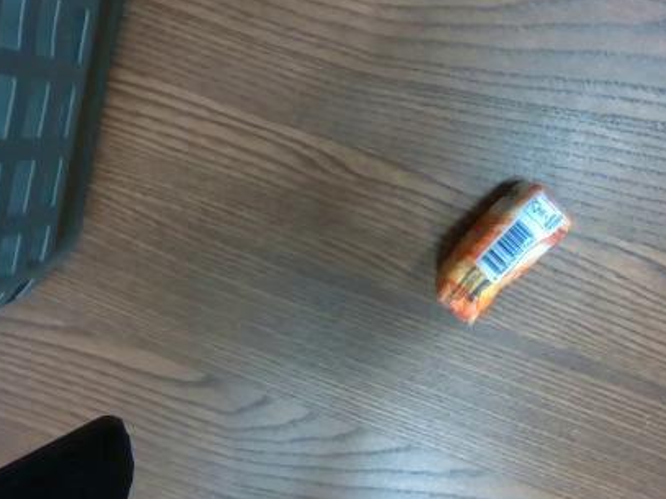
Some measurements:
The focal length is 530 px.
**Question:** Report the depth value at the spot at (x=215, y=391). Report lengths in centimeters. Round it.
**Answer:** approx. 35 cm

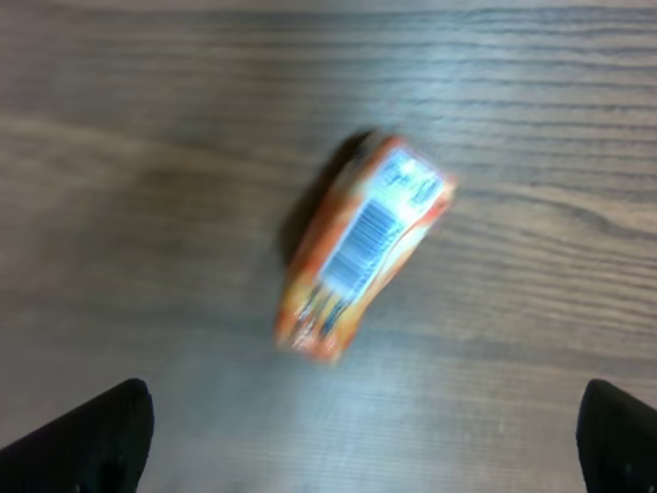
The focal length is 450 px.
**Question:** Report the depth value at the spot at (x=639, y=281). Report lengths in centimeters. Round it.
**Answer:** approx. 19 cm

